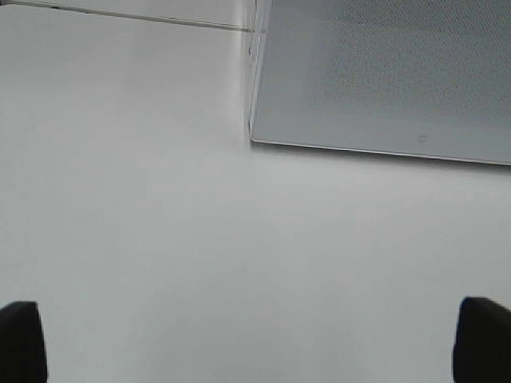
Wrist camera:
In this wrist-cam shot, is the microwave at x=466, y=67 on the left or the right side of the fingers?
right

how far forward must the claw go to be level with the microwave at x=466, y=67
Roughly 34cm ahead of the tips.

